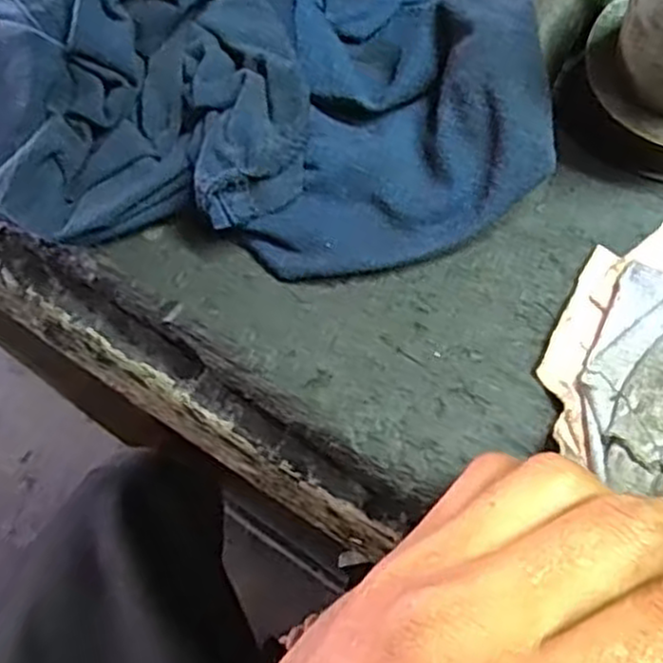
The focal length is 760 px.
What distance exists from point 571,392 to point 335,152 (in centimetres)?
11.3

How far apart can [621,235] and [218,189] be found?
134 mm

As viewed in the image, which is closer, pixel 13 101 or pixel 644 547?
pixel 644 547

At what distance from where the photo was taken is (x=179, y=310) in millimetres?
256

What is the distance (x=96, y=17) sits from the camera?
0.260 metres

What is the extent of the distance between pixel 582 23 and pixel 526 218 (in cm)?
7.4

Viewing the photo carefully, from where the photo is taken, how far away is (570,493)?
0.591 ft

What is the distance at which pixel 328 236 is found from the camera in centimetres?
25.0

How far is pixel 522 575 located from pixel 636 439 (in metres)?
0.080

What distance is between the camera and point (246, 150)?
0.248 metres

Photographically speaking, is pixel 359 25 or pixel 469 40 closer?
pixel 469 40

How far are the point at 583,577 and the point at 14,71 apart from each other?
0.242 metres

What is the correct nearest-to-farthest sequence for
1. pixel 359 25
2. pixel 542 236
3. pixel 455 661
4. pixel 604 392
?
pixel 455 661 < pixel 604 392 < pixel 542 236 < pixel 359 25

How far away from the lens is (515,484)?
7.21 inches

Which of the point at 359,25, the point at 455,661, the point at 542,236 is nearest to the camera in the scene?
the point at 455,661

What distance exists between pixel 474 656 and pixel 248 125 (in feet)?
0.571

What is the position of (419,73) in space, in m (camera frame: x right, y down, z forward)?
(0.032, -0.093, 0.268)

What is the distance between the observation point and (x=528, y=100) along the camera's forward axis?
0.783 feet

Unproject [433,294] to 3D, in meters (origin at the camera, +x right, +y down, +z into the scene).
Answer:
(0.034, -0.012, 0.251)

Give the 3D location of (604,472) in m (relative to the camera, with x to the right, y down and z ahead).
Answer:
(0.078, 0.040, 0.215)

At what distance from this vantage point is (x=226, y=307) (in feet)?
0.827

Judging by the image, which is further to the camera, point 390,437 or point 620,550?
point 390,437

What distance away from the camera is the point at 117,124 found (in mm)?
270
